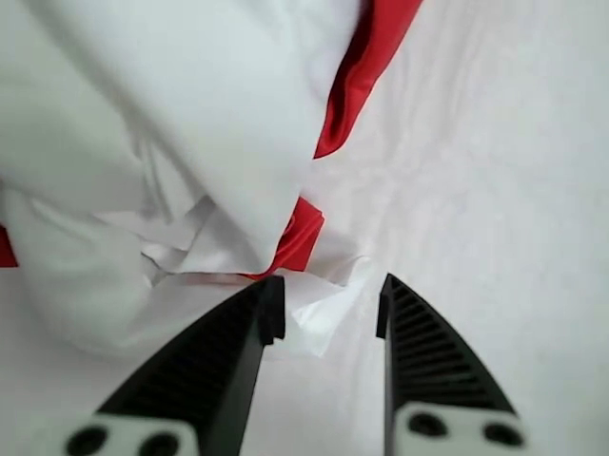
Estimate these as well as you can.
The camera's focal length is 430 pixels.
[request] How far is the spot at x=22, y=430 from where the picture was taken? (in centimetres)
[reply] 22.1 cm
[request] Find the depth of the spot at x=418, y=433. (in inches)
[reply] 2.9 in
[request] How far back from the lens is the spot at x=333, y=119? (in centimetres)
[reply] 13.1 cm
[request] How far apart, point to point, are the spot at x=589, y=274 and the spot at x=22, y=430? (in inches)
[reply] 11.1 in
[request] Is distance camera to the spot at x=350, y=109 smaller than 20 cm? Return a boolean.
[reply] True
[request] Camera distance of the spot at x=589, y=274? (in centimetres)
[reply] 18.2 cm
